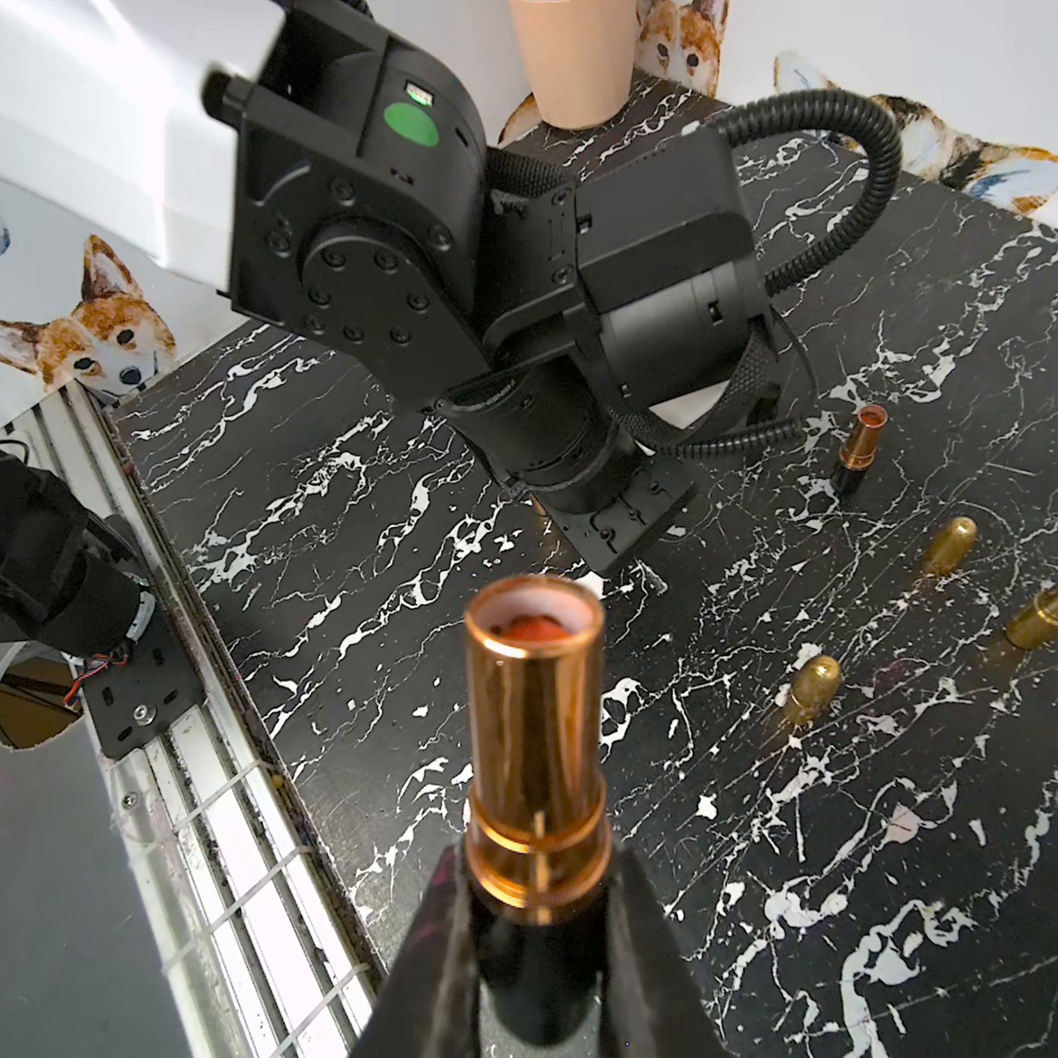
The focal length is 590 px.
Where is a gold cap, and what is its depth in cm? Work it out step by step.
Location: (540, 843)
Endpoints: (538, 577), (538, 924)
Apparent size = 924 - 577 = 347 px
Physical size ≈ 4.0 cm
Distance from the camera = focal length · physical size / apparent size = 590 · 4.0 / 347 = 6.8 cm
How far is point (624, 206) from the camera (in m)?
0.178
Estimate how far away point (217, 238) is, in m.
0.146
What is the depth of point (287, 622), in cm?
43.6
